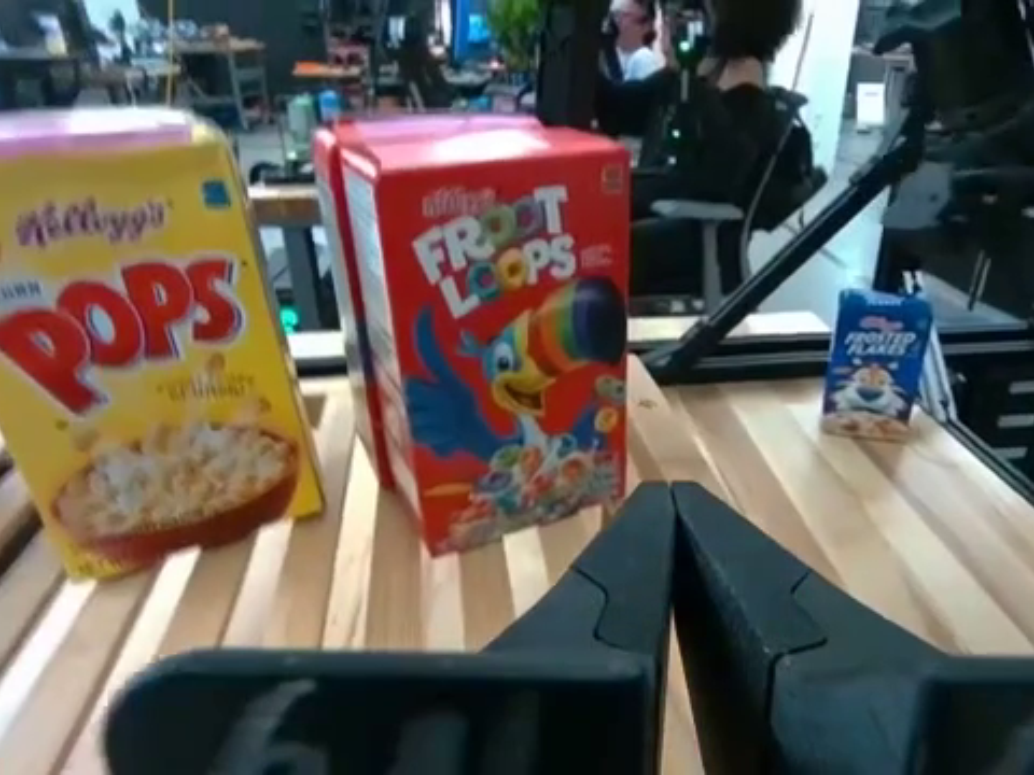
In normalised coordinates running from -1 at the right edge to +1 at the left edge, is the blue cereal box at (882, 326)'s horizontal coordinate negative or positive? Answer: Negative
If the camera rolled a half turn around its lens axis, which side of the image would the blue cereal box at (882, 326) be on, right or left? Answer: Left
